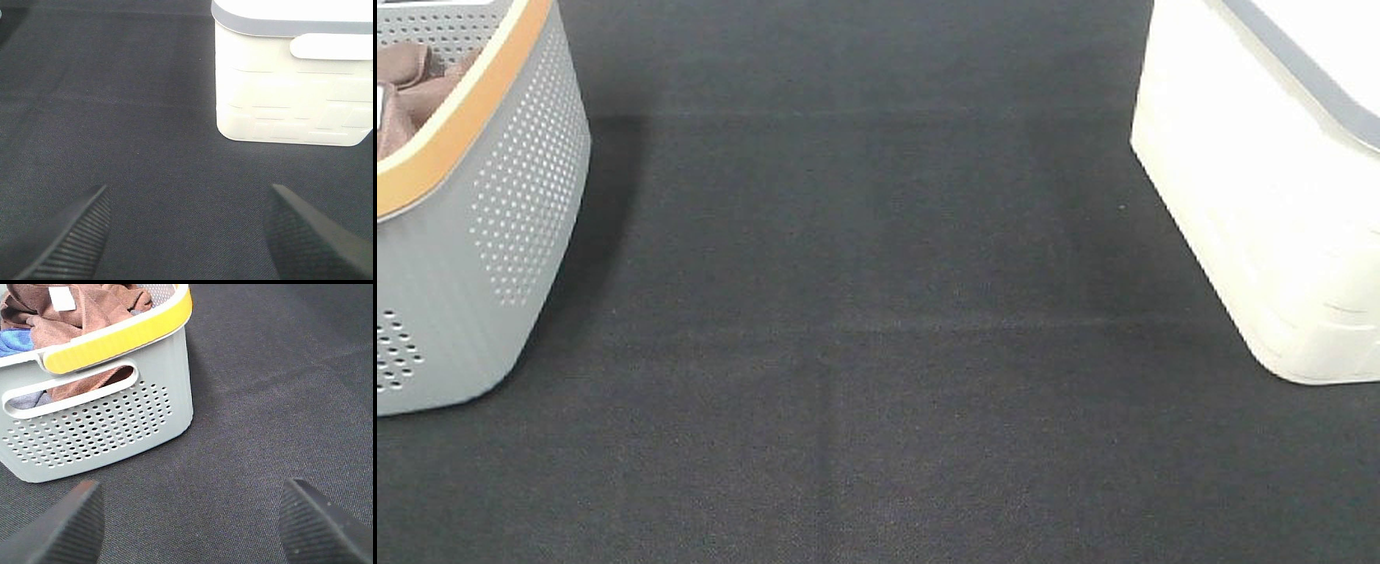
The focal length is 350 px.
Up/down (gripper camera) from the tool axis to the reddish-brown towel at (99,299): Up.
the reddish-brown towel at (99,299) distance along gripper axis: 16.9 inches.
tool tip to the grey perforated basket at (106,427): 10.6 inches.
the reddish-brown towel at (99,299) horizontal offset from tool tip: Left by 4.9 inches.
